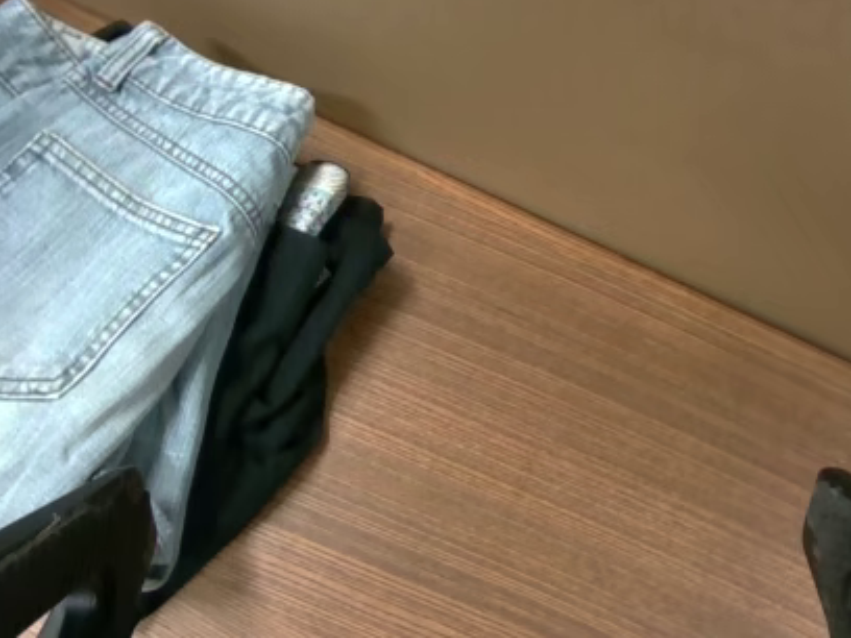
How do I reposition the tool tip sideways and up or down so it's aimed at the waistband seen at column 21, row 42 in m? Just the number. Positive means right and down.
(-0.27, -0.02)
What is the remaining forward travel for the fingers to reach the stitched pocket in m? Just the number.
0.23
Give me the fingertip distance to the denim. (Unit: m) Just the number.
0.37
How close are the fingertips to the black garment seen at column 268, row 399, distance-wise in m? Just the number.
0.29
what is distance of the waistband to the camera
(Unit: m) Just the number.
0.38
